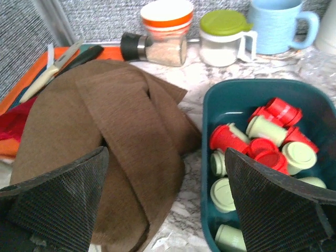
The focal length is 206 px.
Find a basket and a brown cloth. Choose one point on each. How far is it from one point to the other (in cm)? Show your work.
Basket: pixel (236, 97), depth ≈ 31.7 cm
Brown cloth: pixel (105, 131), depth ≈ 21.7 cm
Gap in the image plane ≈ 17.9 cm
Depth gap = 31.7 - 21.7 = 10.0 cm
Total distance = sqrt(gap in the image plane^2 + depth gap^2) = sqrt(17.9^2 + 10.0^2) = 20.5 cm
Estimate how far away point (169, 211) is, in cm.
23.6
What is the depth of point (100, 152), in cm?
13.5
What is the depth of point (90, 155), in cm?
12.2
